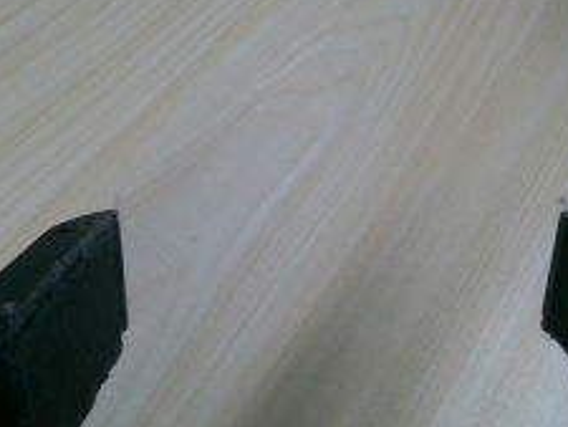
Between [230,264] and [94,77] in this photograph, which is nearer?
[230,264]

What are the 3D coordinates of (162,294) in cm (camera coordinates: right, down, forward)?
(-3.9, 2.6, 17.6)

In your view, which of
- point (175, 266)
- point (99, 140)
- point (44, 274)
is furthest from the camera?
point (99, 140)

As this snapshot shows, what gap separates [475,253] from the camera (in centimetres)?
18.5

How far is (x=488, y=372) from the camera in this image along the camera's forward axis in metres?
0.167

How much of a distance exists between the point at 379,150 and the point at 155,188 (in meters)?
0.082

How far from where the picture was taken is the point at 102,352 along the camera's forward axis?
0.086 m

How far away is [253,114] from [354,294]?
3.08 inches

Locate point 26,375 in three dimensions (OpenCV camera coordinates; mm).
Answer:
(-31, 19, 66)

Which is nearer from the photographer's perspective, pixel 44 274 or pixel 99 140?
pixel 44 274

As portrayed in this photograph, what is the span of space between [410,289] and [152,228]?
3.46 inches

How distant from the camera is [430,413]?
0.162 m

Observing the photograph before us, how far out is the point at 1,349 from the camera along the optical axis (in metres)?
0.064

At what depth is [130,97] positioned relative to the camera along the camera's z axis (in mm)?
210

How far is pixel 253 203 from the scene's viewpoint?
7.52 inches

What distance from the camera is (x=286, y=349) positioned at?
16.9 cm

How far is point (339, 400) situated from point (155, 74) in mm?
139

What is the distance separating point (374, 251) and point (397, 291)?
0.051 feet

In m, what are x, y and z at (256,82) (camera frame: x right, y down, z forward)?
(-0.011, -0.052, 0.215)

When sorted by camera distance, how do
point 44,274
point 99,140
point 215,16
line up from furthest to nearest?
1. point 215,16
2. point 99,140
3. point 44,274

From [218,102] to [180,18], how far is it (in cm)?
4.7

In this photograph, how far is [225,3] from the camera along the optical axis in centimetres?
23.3

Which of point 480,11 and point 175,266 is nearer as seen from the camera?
point 175,266
